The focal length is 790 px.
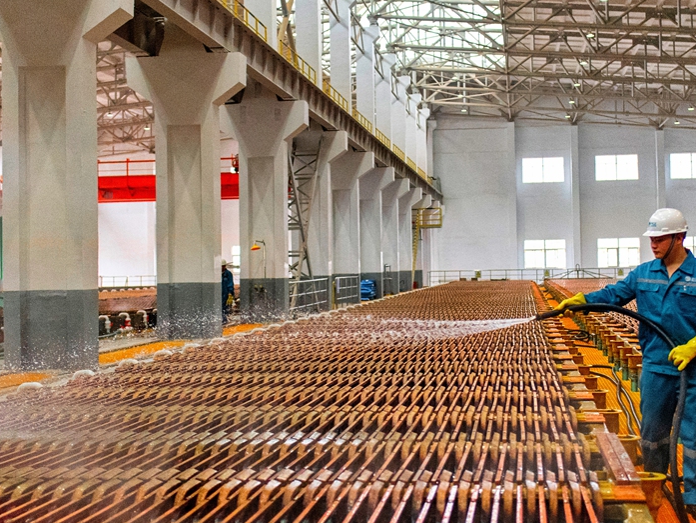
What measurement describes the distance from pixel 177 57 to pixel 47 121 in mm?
4287

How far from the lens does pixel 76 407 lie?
208 inches

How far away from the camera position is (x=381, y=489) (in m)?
3.19

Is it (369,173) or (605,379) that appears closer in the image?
(605,379)

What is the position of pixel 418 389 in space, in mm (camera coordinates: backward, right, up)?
(-5476, 496, -886)

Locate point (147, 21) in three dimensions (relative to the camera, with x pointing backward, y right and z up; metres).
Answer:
(-14.03, -3.54, 4.25)

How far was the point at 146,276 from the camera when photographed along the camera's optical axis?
135ft

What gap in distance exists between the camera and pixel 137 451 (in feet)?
13.1

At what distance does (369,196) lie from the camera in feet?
98.6

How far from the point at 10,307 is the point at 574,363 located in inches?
303

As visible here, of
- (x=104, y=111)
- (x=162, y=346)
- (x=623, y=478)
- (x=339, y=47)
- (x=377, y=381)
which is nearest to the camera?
(x=623, y=478)

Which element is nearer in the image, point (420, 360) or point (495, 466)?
point (495, 466)

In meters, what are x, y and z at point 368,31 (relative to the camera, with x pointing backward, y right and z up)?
(-28.98, 0.79, 8.52)

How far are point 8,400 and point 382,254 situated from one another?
26895 mm

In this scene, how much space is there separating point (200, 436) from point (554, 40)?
29786mm

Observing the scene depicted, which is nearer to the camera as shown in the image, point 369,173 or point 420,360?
point 420,360

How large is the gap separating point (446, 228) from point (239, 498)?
4129 cm

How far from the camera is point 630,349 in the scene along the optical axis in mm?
8537

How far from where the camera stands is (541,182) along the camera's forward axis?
142ft

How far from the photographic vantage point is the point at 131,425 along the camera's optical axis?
467 cm

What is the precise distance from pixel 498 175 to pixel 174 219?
1205 inches

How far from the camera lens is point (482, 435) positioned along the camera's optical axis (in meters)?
4.08

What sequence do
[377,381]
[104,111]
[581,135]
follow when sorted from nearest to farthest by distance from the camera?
[377,381] → [104,111] → [581,135]
